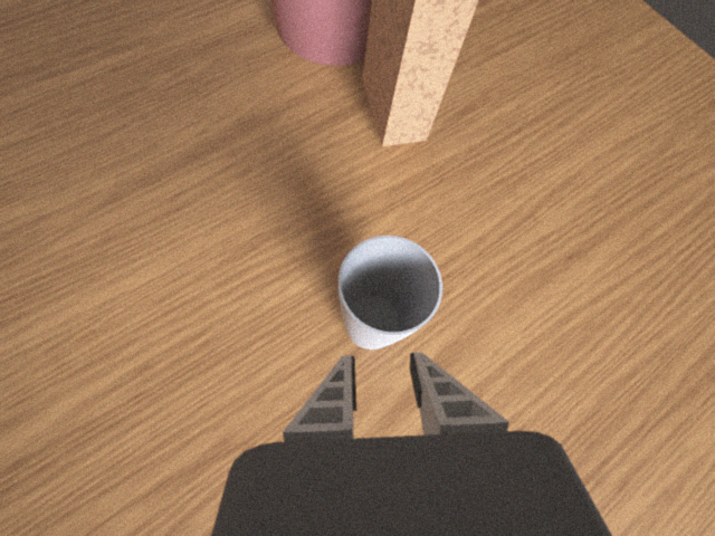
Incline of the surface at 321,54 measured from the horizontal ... 84°
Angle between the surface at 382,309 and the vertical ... 90°
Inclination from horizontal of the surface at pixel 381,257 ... 85°
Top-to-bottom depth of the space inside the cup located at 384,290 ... 7.3 cm
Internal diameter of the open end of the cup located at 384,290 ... 4.8 cm
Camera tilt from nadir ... 22°
